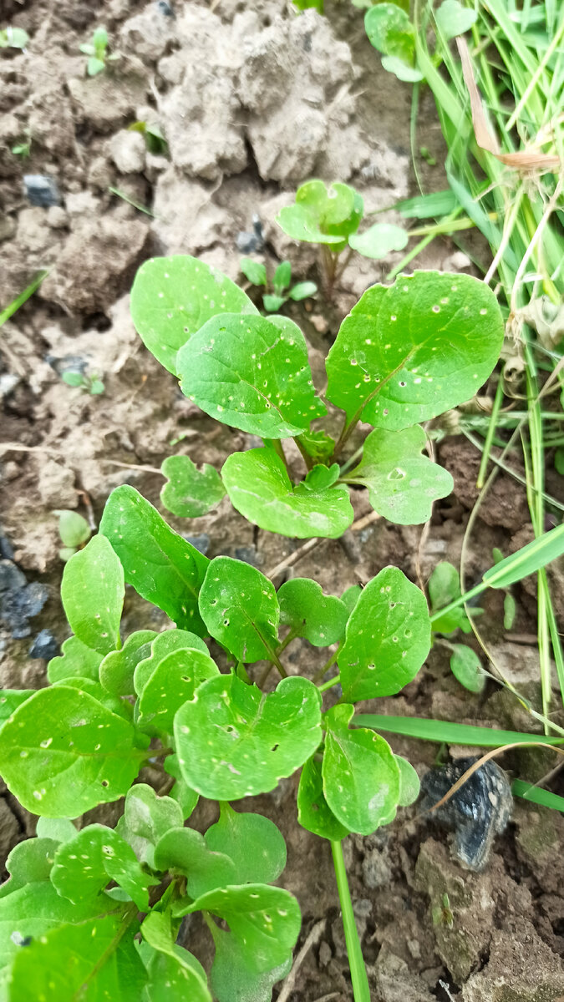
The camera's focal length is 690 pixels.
viewer distance to the small seedling seen at (336, 226) (cm): 27.1
true width of the dark stone seen at (470, 807) (cm): 2.7
viewer distance to the dark stone seen at (470, 807) (cm): 22.6
